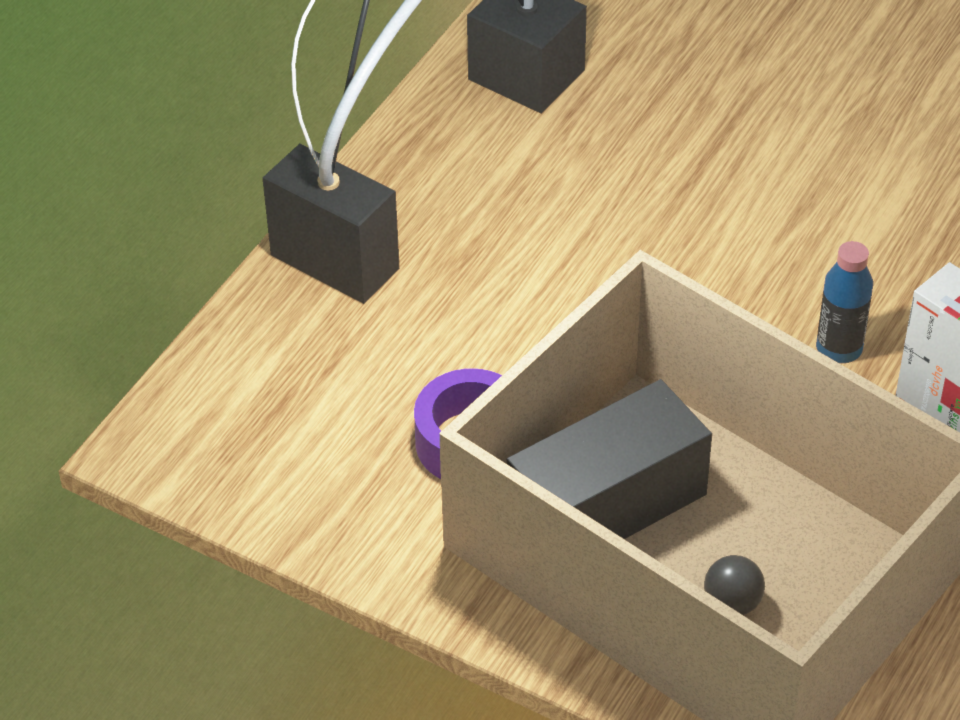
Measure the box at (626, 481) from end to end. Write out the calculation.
Physical size ≈ 12.3 cm
Endpoints: (592, 414), (649, 525)
Size in pixels = √((649 - 592)² + (525 - 414)²) = 125 px
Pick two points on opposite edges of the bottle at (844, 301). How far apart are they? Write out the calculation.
Physical size ≈ 4.7 cm
Endpoints: (822, 298), (869, 305)
Size in pixels = √((869 - 822)² + (305 - 298)²) = 48 px
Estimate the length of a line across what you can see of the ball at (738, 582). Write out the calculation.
Physical size ≈ 5.6 cm
Endpoints: (711, 565), (762, 597)
Size in pixels = √((762 - 711)² + (597 - 565)²) = 60 px
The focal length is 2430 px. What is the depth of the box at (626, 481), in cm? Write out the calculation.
Distance = focal length · physical size / size in pixels = 2430 · 12.3 / 125 = 239.1 cm
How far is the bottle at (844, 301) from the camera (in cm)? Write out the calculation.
Distance = focal length · physical size / size in pixels = 2430 · 4.7 / 48 = 237.9 cm
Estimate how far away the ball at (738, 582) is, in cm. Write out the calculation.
Distance = focal length · physical size / size in pixels = 2430 · 5.6 / 60 = 226.8 cm
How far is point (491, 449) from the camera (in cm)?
228.6
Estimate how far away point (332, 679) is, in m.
2.990
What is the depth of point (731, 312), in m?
2.302
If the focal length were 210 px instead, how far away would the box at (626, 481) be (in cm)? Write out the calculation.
Distance = focal length · physical size / size in pixels = 210 · 12.3 / 125 = 20.7 cm
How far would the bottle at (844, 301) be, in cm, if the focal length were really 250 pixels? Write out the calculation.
Distance = focal length · physical size / size in pixels = 250 · 4.7 / 48 = 24.5 cm
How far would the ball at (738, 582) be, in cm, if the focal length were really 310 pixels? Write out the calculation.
Distance = focal length · physical size / size in pixels = 310 · 5.6 / 60 = 28.9 cm
